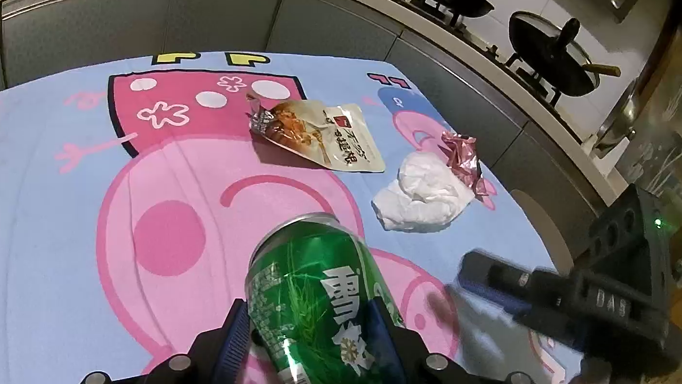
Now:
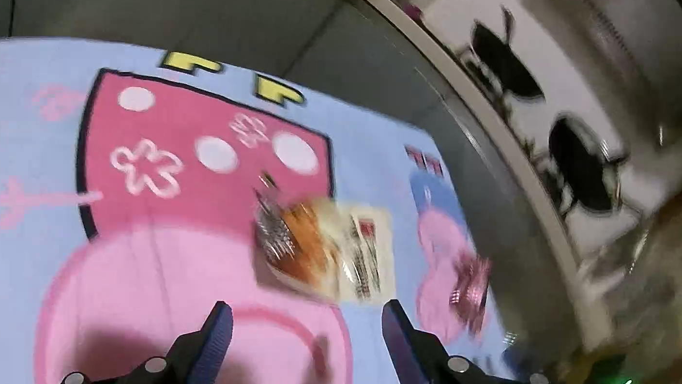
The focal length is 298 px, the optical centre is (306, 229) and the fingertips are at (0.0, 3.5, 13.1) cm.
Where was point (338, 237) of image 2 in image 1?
[317, 125]
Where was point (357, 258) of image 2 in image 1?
[338, 138]
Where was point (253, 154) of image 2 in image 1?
[237, 94]
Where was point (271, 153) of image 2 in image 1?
[251, 92]
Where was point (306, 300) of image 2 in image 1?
[302, 166]
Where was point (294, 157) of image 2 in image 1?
[270, 91]
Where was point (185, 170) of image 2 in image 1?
[191, 110]
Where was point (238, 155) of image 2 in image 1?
[226, 96]
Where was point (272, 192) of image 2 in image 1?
[256, 105]
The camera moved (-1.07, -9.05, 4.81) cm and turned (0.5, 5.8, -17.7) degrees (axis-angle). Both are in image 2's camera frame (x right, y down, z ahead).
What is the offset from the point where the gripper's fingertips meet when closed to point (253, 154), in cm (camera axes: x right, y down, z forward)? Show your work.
In image 1: (237, 94)
Lens distortion: too large to triangulate
Depth: about 20.5 cm
Right of the camera: about -3.8 cm
Down from the camera: about -5.4 cm
From the fingertips = (right, down, depth) - fingertips = (-3.8, -5.4, 20.5) - (0.0, 3.5, 13.1) = (-3.8, -8.9, 7.4) cm
Is that point where the fingertips would close? no
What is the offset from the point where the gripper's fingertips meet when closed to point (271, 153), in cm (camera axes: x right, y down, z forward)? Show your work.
In image 1: (251, 92)
Lens distortion: too large to triangulate
Depth: about 21.5 cm
Right of the camera = (x - centre x) * depth / focal length = (271 - 306) * 21.5 / 298 = -2.5 cm
Down from the camera = (y - centre y) * depth / focal length = (153 - 229) * 21.5 / 298 = -5.5 cm
From the fingertips = (right, down, depth) - fingertips = (-2.5, -5.5, 21.5) - (0.0, 3.5, 13.1) = (-2.5, -9.0, 8.4) cm
Is that point where the fingertips would close? no
